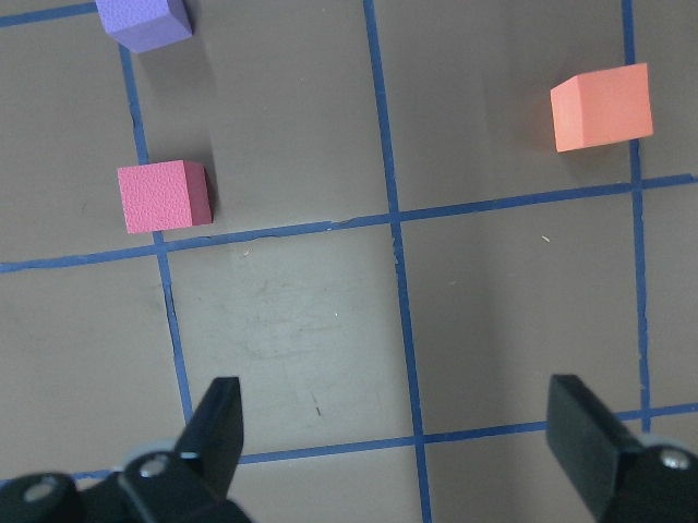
**If the pinkish-red block at (x=164, y=195) were shoved to the right across the picture, would it head toward the edge or the middle?**
The middle

**In the camera image, which one lacks the other on its right side: the orange block at (x=600, y=106) or the pinkish-red block at (x=164, y=195)?**
The orange block

**If the purple block at (x=142, y=24) were turned to face the orange block at (x=600, y=106), would it be facing to the left or right in the photo?**
Right

